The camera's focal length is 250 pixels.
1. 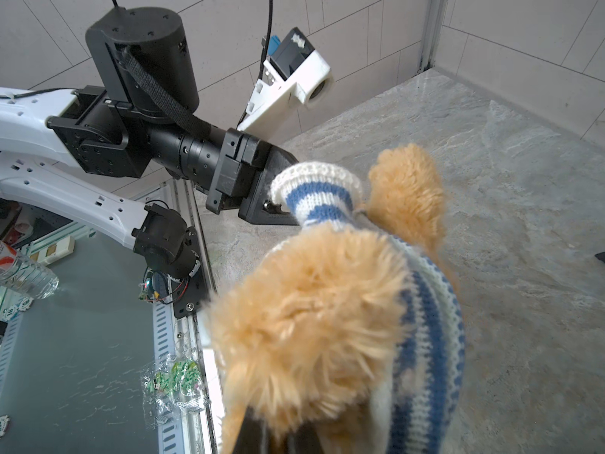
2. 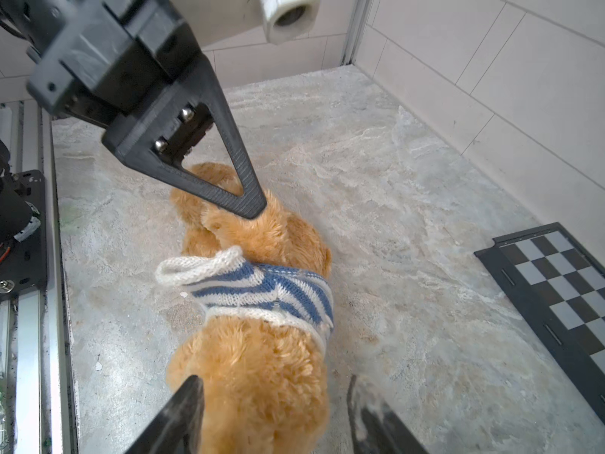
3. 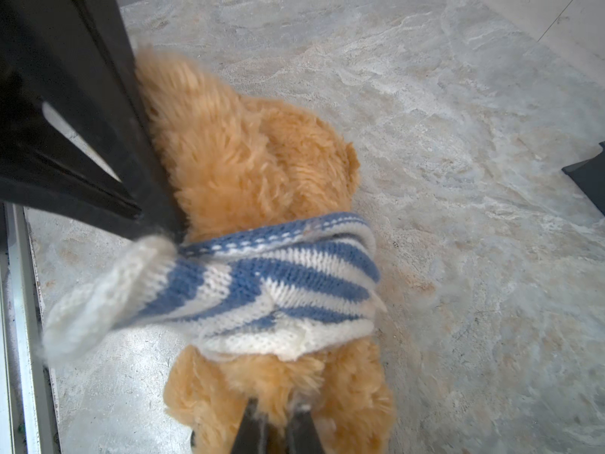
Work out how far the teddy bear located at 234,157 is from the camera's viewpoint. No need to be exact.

8 cm

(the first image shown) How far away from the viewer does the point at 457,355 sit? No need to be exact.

9 cm

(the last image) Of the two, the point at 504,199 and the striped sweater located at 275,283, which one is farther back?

the point at 504,199

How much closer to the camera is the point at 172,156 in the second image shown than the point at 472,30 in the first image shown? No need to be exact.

52 cm

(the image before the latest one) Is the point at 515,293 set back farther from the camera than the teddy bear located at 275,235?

yes

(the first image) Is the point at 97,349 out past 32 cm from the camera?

yes

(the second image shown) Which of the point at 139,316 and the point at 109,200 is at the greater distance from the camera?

the point at 109,200

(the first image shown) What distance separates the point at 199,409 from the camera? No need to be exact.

36 cm

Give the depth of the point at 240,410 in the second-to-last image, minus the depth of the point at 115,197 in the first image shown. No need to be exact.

-26 cm

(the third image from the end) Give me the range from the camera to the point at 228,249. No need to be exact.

53 cm

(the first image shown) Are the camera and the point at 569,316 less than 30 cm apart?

no

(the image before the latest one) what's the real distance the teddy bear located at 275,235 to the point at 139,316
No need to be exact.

24 cm

